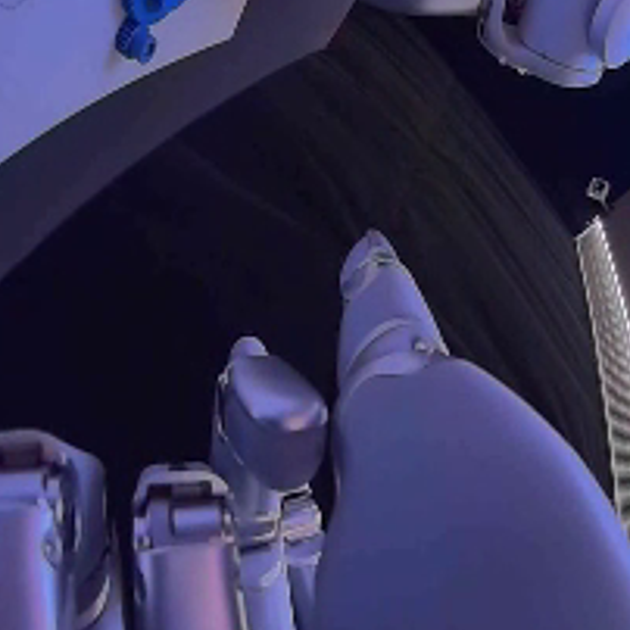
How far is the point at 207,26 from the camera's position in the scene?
34.9 cm

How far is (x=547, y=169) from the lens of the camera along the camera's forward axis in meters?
2.661

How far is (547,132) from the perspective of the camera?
2.540m

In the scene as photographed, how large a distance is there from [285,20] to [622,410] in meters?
1.992

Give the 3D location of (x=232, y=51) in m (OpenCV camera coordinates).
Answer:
(-0.096, -0.242, 0.457)

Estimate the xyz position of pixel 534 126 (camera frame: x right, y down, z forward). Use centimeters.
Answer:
(143.3, -108.0, 255.3)

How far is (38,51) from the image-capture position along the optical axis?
0.194 metres

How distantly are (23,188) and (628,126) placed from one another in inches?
126.15

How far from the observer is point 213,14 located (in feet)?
1.129

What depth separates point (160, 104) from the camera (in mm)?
390

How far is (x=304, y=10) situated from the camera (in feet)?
1.818

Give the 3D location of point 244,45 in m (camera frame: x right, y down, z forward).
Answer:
(-0.086, -0.258, 0.475)

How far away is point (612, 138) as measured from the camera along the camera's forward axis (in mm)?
2385

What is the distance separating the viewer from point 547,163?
263.7 centimetres
